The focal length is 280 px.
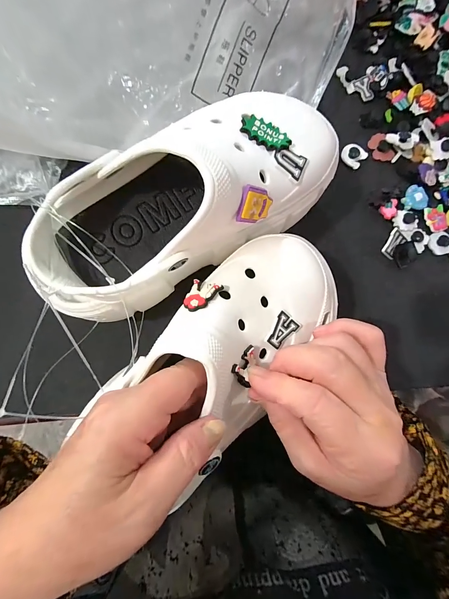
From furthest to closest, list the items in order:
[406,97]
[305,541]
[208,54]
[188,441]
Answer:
[406,97], [208,54], [305,541], [188,441]

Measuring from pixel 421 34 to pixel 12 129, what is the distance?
1.366ft

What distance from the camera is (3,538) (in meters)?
0.12

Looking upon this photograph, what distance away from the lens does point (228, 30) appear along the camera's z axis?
0.795ft

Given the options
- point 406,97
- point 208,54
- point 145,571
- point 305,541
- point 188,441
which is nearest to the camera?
point 188,441

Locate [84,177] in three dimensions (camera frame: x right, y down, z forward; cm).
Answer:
(-9.0, -7.9, 18.1)

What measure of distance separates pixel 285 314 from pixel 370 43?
1.149 feet

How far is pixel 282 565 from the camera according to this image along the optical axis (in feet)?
0.64

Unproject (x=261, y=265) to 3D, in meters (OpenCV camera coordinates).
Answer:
(0.025, -0.023, 0.190)

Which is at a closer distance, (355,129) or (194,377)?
(194,377)

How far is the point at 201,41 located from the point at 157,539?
0.40 meters

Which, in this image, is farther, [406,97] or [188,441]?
[406,97]

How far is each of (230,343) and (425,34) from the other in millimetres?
396

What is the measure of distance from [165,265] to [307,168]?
0.12 metres

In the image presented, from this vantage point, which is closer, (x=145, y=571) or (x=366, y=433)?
(x=366, y=433)

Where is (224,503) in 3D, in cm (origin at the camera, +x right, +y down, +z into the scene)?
(0.0, 17.7, 24.3)

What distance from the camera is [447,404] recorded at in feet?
3.40

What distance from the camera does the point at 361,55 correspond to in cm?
31.7

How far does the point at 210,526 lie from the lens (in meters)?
0.23

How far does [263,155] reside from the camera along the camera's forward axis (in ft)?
0.61

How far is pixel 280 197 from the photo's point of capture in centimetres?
19.4

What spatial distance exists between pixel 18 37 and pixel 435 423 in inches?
57.39

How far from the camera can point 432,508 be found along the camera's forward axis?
0.639 feet
